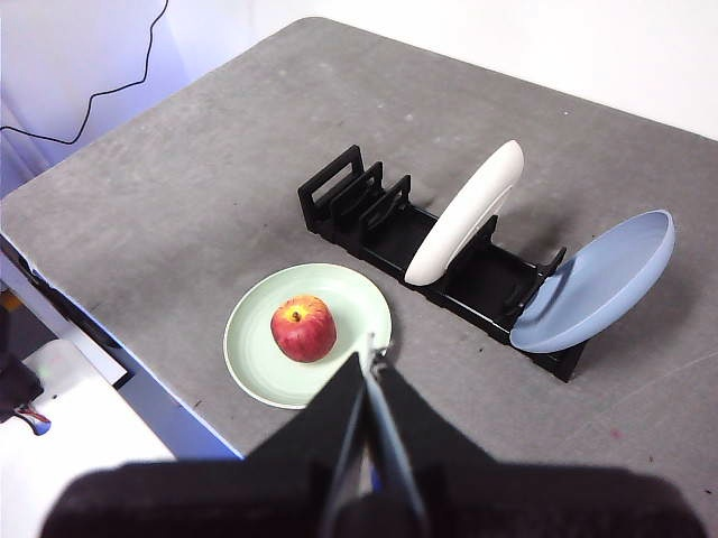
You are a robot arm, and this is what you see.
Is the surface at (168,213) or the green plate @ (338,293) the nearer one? the green plate @ (338,293)
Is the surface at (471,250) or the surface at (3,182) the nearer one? the surface at (471,250)
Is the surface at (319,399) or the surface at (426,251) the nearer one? the surface at (319,399)
